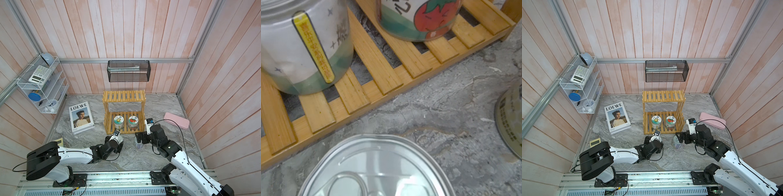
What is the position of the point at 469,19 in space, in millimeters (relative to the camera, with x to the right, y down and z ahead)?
(83, -78, 218)

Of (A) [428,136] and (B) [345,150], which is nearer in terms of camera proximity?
(B) [345,150]

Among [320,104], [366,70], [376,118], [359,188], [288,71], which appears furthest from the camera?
[366,70]

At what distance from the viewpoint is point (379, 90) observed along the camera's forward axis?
161mm

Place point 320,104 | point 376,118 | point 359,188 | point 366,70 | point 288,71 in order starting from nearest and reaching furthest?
point 359,188 → point 288,71 → point 320,104 → point 376,118 → point 366,70

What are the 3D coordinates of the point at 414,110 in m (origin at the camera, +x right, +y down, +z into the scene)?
(0.019, 0.011, 0.176)

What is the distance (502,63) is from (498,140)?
76mm

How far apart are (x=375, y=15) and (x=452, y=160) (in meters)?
0.14

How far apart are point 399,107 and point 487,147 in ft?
0.25

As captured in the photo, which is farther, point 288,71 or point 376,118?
point 376,118

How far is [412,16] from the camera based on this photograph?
0.524 feet

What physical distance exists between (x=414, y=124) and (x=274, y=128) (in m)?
0.11

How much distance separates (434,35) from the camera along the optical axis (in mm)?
179

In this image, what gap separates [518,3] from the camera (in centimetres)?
18.6

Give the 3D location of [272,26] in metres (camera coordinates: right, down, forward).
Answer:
(-0.062, -0.035, 0.096)

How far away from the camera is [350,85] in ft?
0.52

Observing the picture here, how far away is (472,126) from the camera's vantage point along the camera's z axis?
0.17 m

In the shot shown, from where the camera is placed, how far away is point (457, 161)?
0.16 metres

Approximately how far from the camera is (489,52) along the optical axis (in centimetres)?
20.8

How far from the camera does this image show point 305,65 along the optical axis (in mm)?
126

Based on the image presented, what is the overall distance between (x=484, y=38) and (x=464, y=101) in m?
0.06

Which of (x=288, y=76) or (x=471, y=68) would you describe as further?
(x=471, y=68)

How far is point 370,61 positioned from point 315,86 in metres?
0.05
